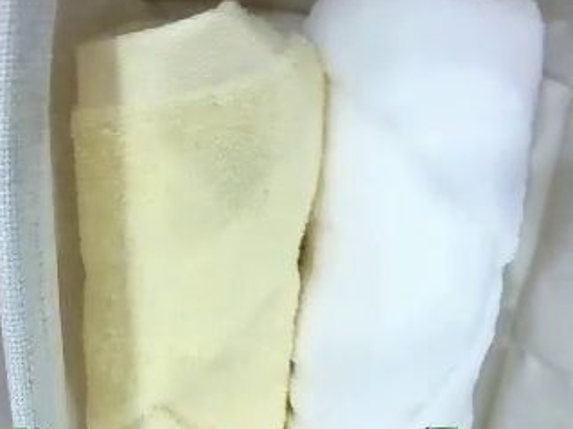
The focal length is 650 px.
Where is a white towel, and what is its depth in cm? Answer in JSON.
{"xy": [412, 280], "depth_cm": 19.3}
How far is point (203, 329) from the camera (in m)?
0.20
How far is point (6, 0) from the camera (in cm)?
12.0
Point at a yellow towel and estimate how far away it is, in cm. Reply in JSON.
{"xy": [196, 368], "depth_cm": 20.8}
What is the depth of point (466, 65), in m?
0.17
